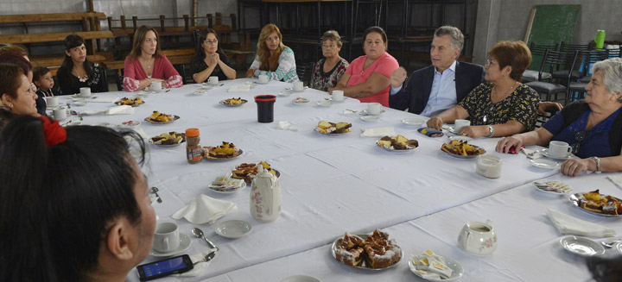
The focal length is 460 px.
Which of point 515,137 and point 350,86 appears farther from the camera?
point 350,86

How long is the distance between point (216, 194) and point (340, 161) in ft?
2.01

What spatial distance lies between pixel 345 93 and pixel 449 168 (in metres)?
2.14

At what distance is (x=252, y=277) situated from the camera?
1.19 m

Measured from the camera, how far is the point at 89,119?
283 cm

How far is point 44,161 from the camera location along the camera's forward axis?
704 millimetres

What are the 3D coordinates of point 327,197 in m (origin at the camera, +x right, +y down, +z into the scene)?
(0.06, 0.21, 1.67)

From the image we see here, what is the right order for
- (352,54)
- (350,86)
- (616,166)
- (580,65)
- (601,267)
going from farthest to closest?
(352,54)
(580,65)
(350,86)
(616,166)
(601,267)

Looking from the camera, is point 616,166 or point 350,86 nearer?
point 616,166

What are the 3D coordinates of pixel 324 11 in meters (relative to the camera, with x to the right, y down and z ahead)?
(0.30, -2.87, 10.15)

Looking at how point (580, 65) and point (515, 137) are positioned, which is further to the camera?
point (580, 65)

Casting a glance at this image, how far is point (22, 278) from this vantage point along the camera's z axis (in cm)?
72

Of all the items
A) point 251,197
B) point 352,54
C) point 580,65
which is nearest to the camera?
point 251,197

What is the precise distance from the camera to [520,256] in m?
1.28

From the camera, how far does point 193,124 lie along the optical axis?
273 centimetres

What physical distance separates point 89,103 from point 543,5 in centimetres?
716

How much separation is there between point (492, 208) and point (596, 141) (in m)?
1.03

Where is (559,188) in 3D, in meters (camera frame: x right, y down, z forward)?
(0.92, 0.18, 1.70)

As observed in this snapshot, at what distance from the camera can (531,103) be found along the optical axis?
103 inches

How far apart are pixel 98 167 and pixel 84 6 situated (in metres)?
8.75

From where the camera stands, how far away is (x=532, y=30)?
7.66 meters

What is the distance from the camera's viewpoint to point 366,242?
4.15ft

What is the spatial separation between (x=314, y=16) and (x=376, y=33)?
6662 mm
